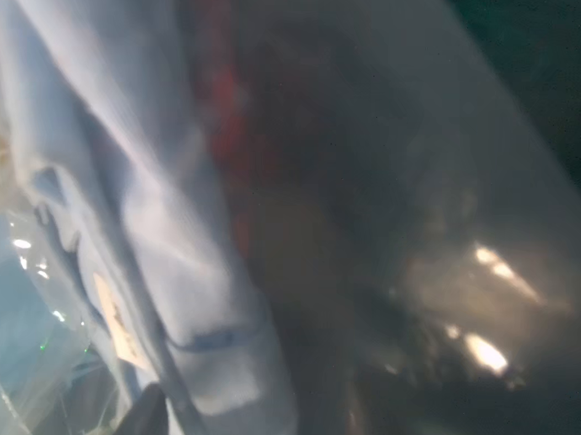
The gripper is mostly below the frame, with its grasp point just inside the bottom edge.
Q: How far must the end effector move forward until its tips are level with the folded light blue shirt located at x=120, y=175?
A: 0.012 metres
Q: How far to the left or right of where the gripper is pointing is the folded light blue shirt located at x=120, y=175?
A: Left: 0.028 metres
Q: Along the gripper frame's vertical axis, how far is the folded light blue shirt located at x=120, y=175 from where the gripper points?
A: Up: 0.058 metres
